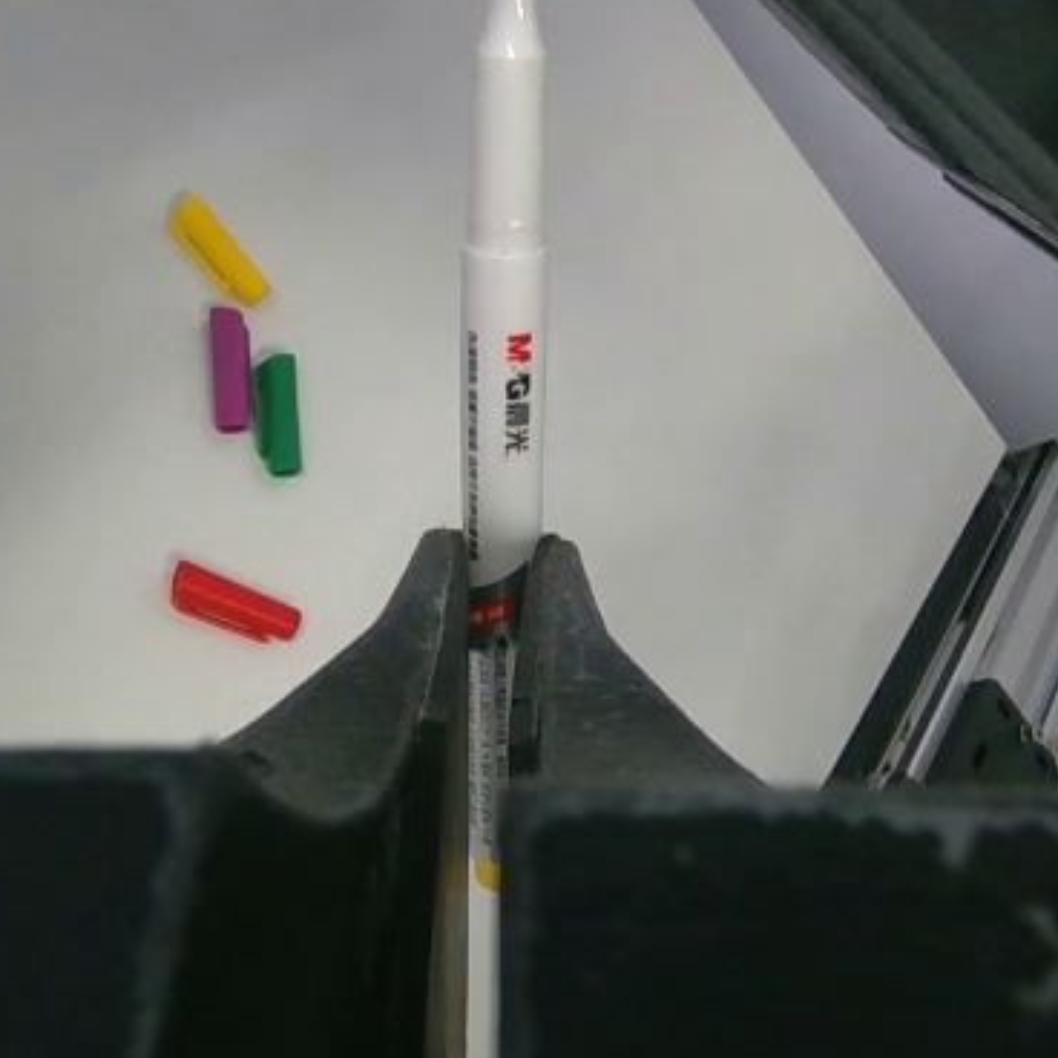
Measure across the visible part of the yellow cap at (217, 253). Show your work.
Real size ≈ 4.2 cm
Opposite edges: (176, 201), (255, 300)
Apparent size = √((255 - 176)² + (300 - 201)²) = 127 px
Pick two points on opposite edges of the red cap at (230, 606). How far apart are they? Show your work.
Real size ≈ 4.0 cm
Opposite edges: (172, 581), (294, 634)
Apparent size = √((294 - 172)² + (634 - 581)²) = 133 px
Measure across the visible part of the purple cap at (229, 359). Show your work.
Real size ≈ 4.3 cm
Opposite edges: (227, 308), (233, 432)
Apparent size = √((233 - 227)² + (432 - 308)²) = 124 px
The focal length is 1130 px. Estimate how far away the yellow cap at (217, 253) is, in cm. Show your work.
Depth = focal length · real size / apparent size = 1130 · 4.2 / 127 = 37.4 cm
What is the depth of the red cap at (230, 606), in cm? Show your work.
Depth = focal length · real size / apparent size = 1130 · 4.0 / 133 = 34.0 cm
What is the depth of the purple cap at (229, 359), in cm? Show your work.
Depth = focal length · real size / apparent size = 1130 · 4.3 / 124 = 39.2 cm
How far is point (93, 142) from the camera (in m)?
0.38
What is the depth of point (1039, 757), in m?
0.56
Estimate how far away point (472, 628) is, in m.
0.11
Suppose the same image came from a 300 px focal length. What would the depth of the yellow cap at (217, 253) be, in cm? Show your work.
Depth = focal length · real size / apparent size = 300 · 4.2 / 127 = 9.9 cm
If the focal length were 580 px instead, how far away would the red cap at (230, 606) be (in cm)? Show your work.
Depth = focal length · real size / apparent size = 580 · 4.0 / 133 = 17.4 cm
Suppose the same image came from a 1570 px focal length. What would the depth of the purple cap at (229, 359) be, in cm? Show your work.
Depth = focal length · real size / apparent size = 1570 · 4.3 / 124 = 54.4 cm
